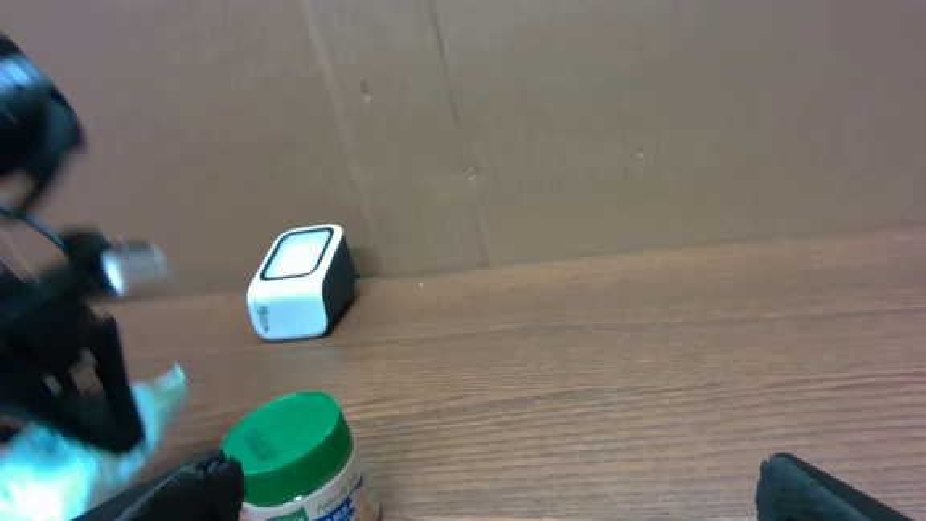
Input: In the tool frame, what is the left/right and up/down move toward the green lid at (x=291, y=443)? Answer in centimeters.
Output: It's 11.8 cm to the left and 12.0 cm down.
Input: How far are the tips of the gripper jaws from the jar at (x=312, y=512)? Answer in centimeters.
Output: Roughly 22.6 cm.
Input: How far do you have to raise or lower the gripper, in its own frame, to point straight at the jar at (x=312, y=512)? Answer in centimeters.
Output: The gripper's vertical error to the jar at (x=312, y=512), expressed in its own frame, is 15.2 cm down.
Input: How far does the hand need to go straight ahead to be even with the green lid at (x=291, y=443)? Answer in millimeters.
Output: Around 146 mm forward.
